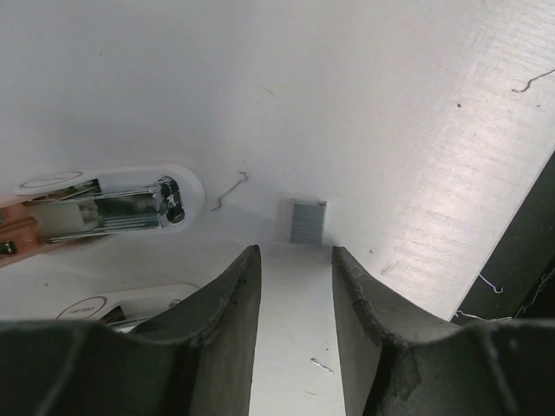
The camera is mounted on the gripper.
Can you tell me which is farther away, point (378, 262) or point (481, 160)? Answer in a sentence. In terms of distance to the camera, between point (378, 262) and point (481, 160) the larger belongs to point (378, 262).
Can you tell if point (198, 61) is more than 3 inches away from the camera? Reply YES or NO. YES.
Camera-to-point (447, 70) range in inches? Answer in a sentence. In this image, the depth of point (447, 70) is roughly 4.8 inches.
